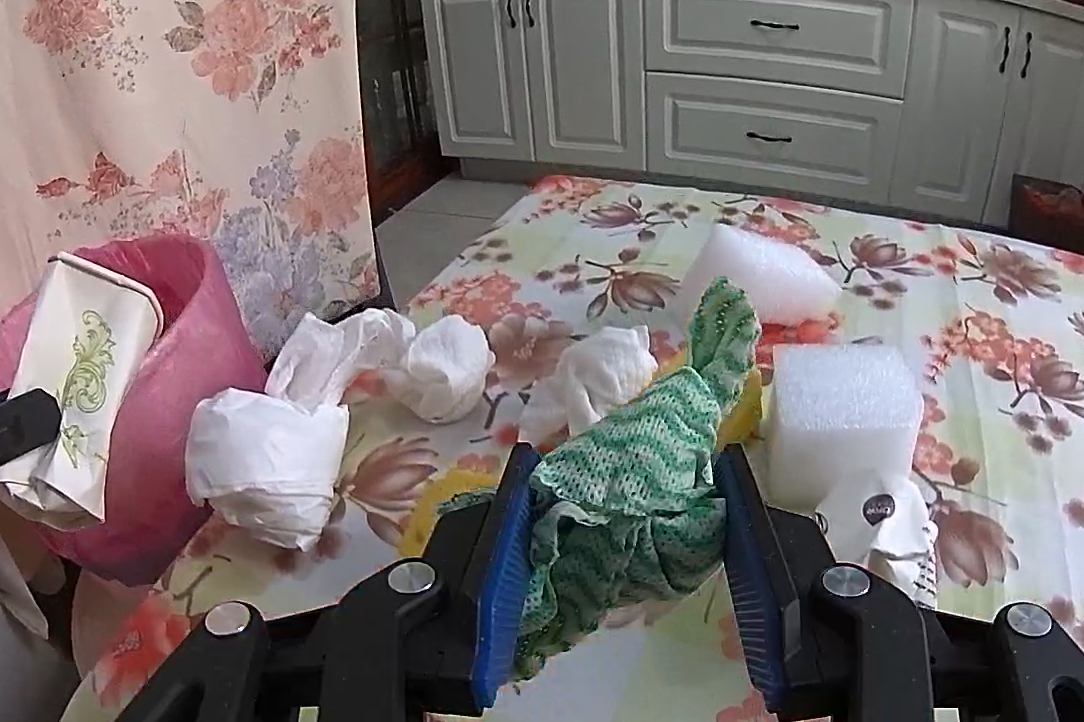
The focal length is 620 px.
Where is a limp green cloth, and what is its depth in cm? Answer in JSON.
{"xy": [628, 516], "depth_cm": 10.0}
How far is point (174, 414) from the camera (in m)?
0.282
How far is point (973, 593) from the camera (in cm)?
22.1
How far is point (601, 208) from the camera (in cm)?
53.2
